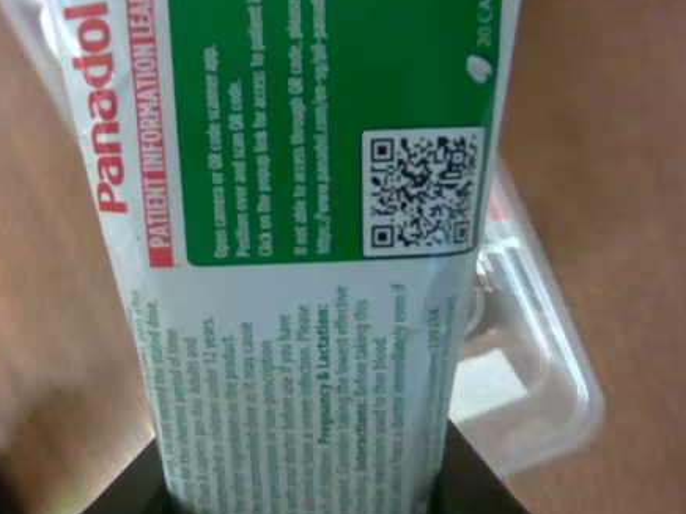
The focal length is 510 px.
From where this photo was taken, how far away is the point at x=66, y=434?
About 327mm.

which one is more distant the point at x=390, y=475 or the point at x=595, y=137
The point at x=595, y=137.

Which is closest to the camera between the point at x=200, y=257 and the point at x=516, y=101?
The point at x=200, y=257.

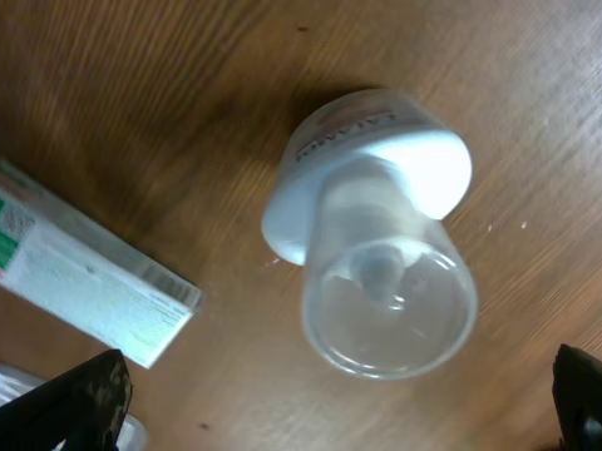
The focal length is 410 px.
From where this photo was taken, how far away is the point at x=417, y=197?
About 108mm.

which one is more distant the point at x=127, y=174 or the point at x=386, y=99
The point at x=127, y=174.

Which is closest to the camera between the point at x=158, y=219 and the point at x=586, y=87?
The point at x=586, y=87.

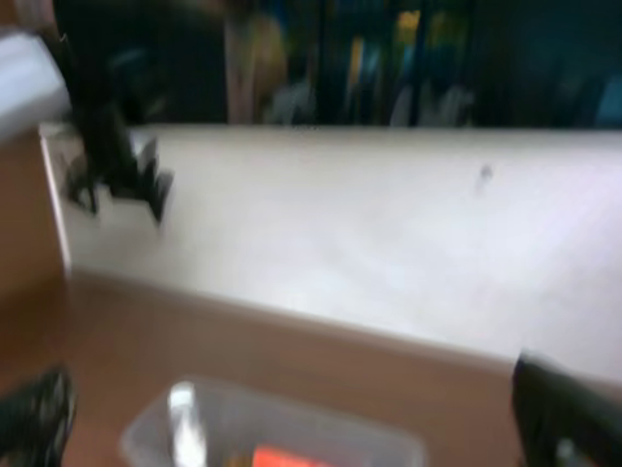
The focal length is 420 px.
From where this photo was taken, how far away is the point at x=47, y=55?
About 380mm.

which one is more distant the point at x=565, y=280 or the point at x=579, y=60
The point at x=565, y=280.

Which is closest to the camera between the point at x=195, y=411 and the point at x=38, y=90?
The point at x=38, y=90.

